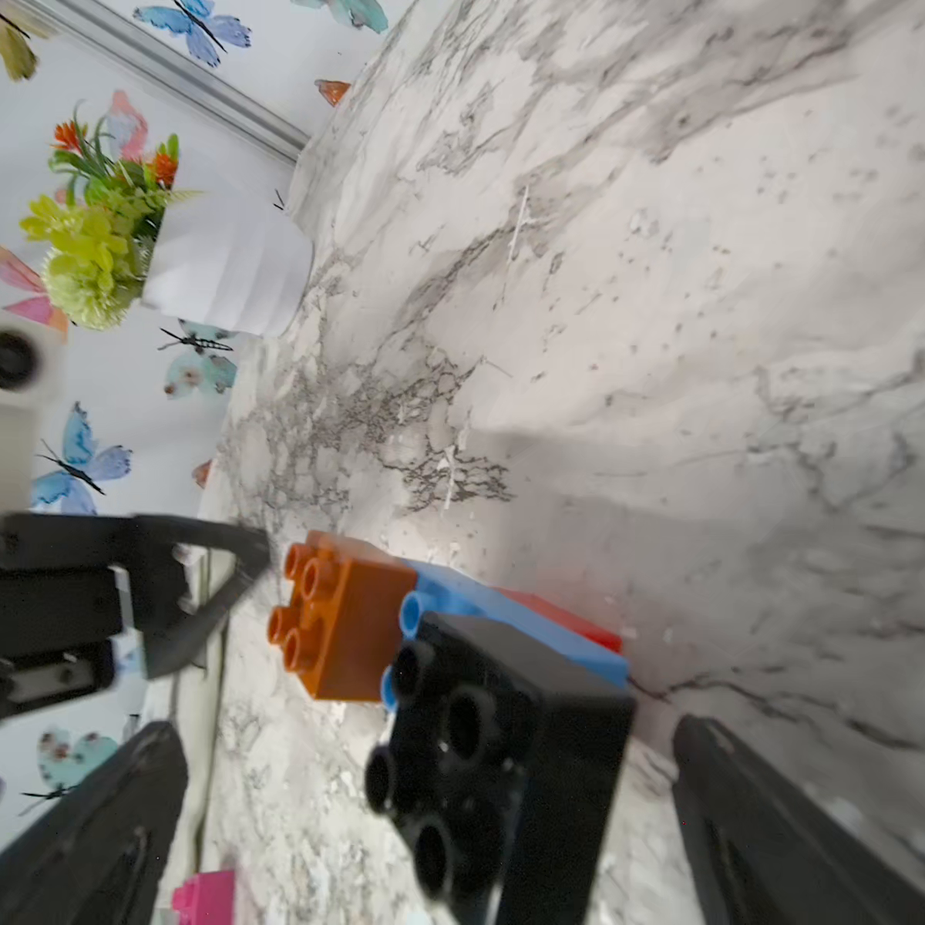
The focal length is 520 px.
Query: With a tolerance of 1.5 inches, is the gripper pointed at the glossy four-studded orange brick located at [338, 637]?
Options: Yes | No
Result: Yes
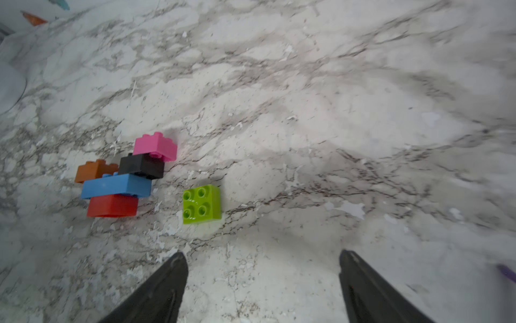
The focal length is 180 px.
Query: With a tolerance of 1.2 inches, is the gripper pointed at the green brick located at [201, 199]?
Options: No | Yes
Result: No
